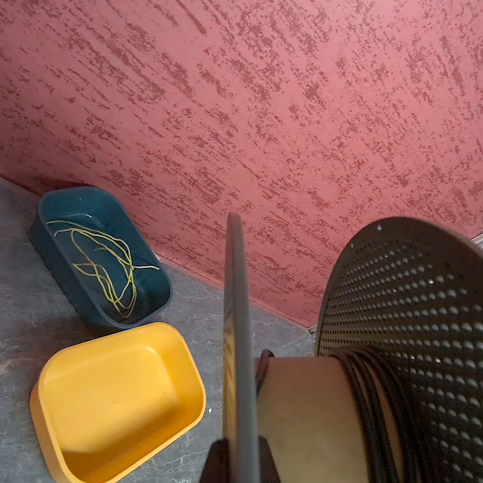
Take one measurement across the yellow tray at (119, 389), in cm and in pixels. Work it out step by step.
True span ≈ 25.0 cm
Opposite edges: (36, 433), (201, 380)
Span in the image = √((201 − 36)² + (433 − 380)²) = 173 px
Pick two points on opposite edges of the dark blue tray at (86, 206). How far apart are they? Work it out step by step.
True span ≈ 16.8 cm
Opposite edges: (58, 283), (137, 230)
Span in the image = √((137 − 58)² + (283 − 230)²) = 95 px
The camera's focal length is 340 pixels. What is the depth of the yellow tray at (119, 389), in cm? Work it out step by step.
Distance = focal length × true span ÷ span in the image = 340 × 25.0 ÷ 173 = 49.1 cm
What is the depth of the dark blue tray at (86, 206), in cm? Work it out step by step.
Distance = focal length × true span ÷ span in the image = 340 × 16.8 ÷ 95 = 60.1 cm
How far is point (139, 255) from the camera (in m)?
0.635
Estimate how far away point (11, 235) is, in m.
0.524
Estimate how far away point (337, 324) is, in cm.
18.8
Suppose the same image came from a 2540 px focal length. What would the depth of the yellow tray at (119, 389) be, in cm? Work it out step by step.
Distance = focal length × true span ÷ span in the image = 2540 × 25.0 ÷ 173 = 367.1 cm
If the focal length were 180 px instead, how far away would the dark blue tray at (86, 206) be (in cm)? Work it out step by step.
Distance = focal length × true span ÷ span in the image = 180 × 16.8 ÷ 95 = 31.8 cm
